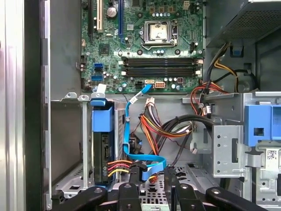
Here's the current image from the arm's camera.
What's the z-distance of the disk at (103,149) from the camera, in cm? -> 22.0 centimetres
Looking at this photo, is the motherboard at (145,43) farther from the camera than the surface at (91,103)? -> yes
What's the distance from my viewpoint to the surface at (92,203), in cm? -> 9.6 centimetres
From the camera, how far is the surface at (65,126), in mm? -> 302 millimetres
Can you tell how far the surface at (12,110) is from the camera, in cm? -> 38.6 centimetres
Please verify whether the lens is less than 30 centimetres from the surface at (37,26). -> yes
